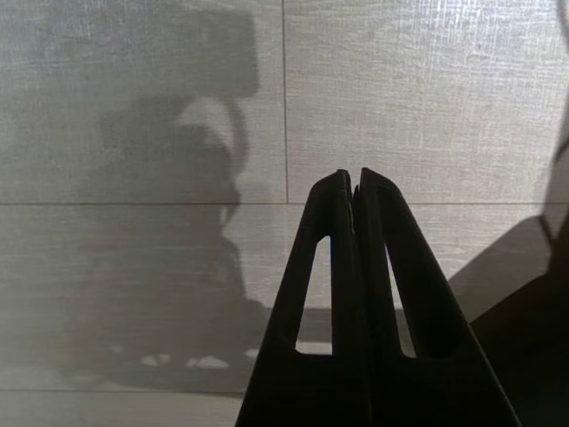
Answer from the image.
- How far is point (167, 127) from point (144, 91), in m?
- 0.031 m
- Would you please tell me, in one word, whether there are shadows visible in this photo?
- Yes
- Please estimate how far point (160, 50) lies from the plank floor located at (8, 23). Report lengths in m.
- 0.111 m
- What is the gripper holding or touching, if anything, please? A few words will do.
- Nothing; it appears empty
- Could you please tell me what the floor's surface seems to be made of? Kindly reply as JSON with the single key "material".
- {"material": "wood or wood-look planks"}
